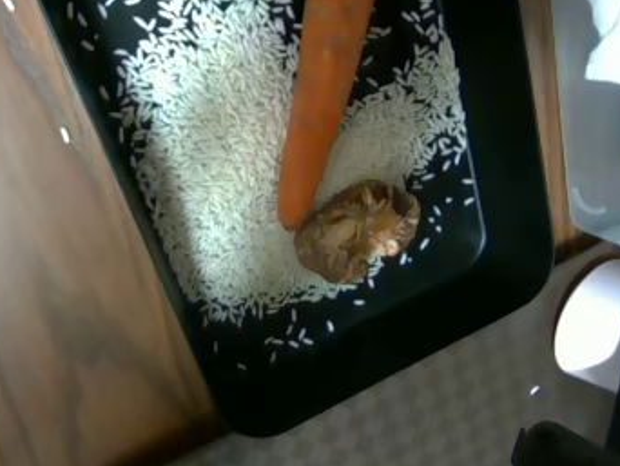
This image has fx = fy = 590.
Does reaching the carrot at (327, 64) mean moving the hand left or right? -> Right
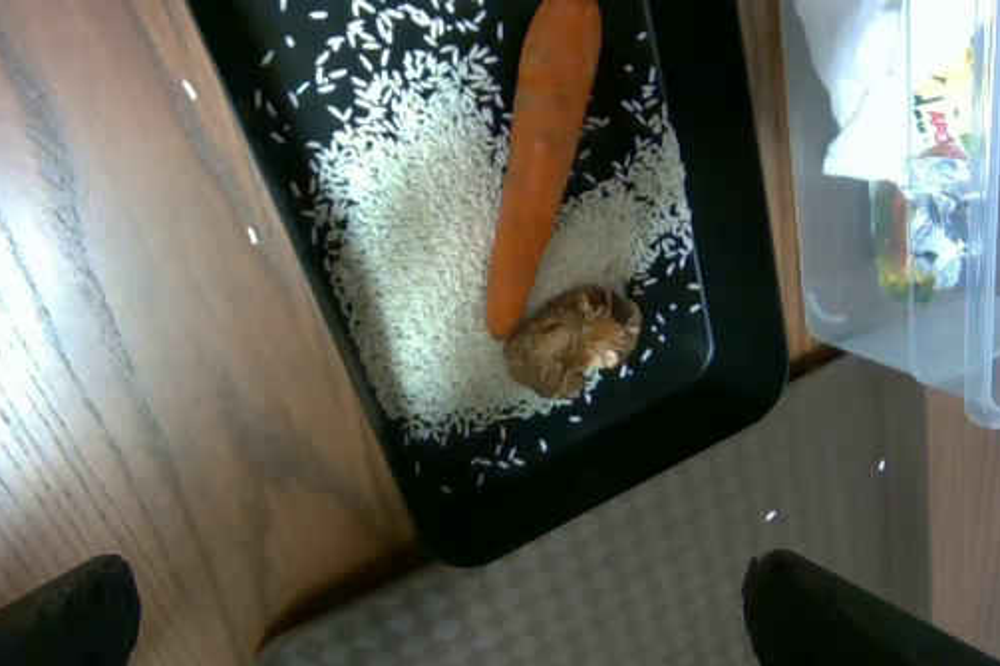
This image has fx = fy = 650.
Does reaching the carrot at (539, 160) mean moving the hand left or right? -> Right
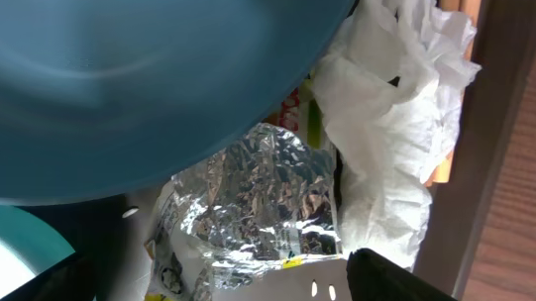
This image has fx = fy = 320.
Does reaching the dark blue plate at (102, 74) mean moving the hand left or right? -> Left
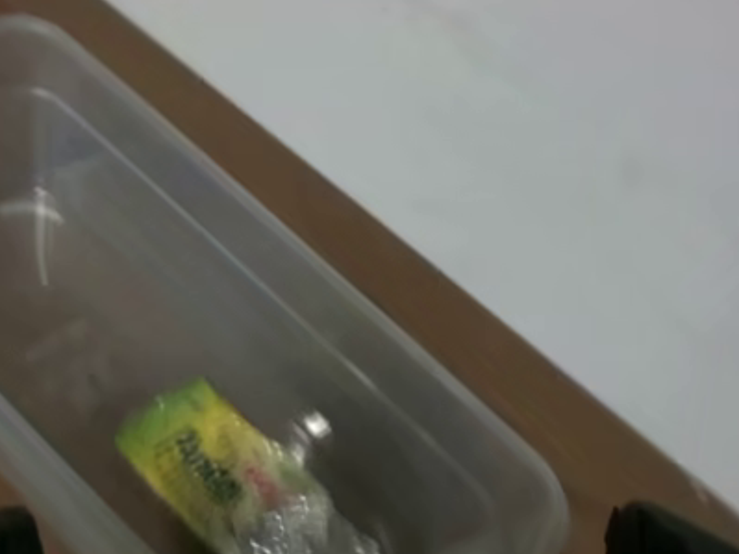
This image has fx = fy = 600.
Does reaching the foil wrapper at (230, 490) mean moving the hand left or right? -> Left
